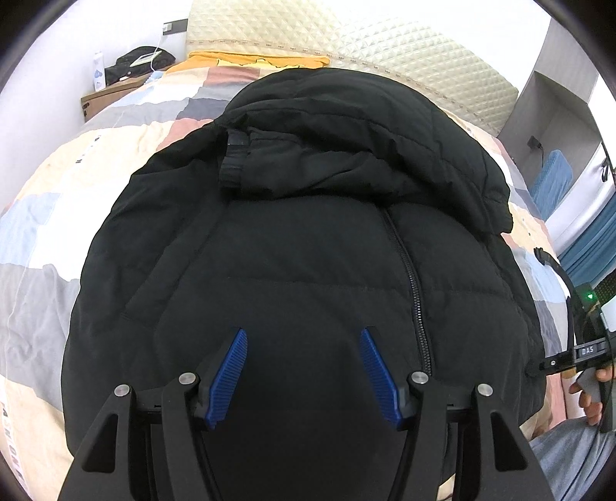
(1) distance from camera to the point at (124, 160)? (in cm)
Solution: 28.3 cm
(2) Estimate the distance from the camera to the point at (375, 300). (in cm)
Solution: 17.7 cm
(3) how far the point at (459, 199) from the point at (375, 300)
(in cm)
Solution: 19.3 cm
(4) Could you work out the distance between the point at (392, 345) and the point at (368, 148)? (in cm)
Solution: 19.9 cm
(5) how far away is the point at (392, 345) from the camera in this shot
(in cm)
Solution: 15.9 cm
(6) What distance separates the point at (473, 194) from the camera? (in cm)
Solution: 24.1 cm
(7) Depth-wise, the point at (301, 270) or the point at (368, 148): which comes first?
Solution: The point at (301, 270)
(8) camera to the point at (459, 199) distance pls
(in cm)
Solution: 24.6 cm
